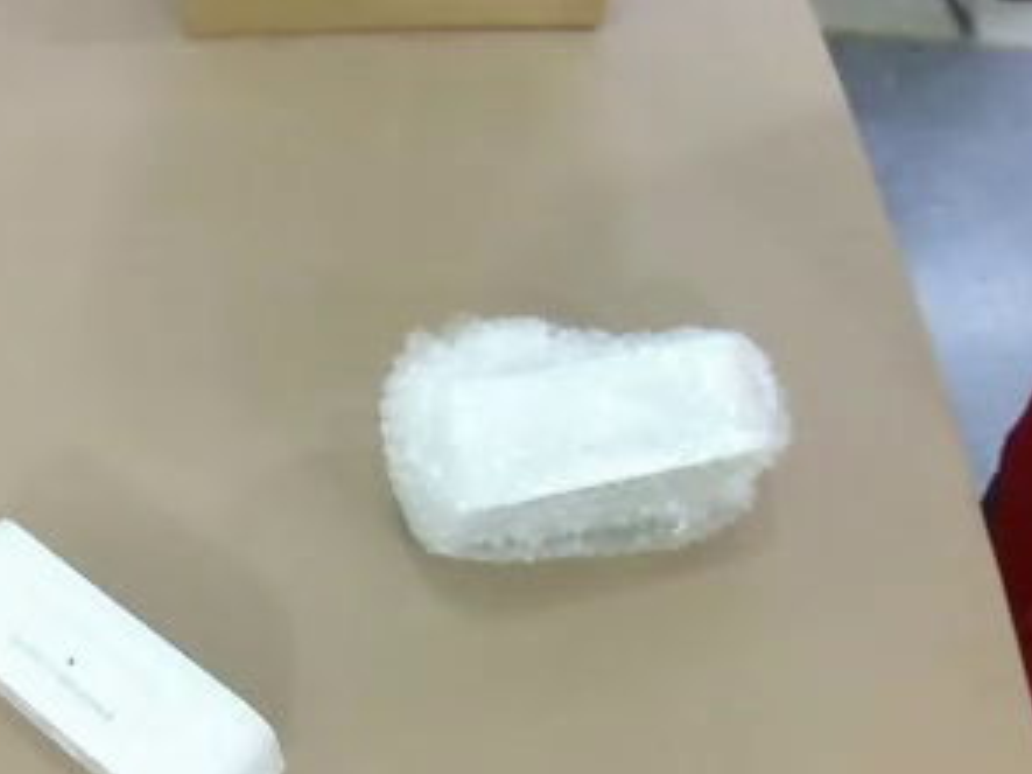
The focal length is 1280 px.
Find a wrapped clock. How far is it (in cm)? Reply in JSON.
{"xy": [578, 443], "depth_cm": 46.3}
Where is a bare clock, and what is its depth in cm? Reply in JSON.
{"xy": [99, 684], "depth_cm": 41.7}
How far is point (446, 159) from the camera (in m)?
0.648
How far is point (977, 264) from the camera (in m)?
1.819
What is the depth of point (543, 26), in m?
0.706
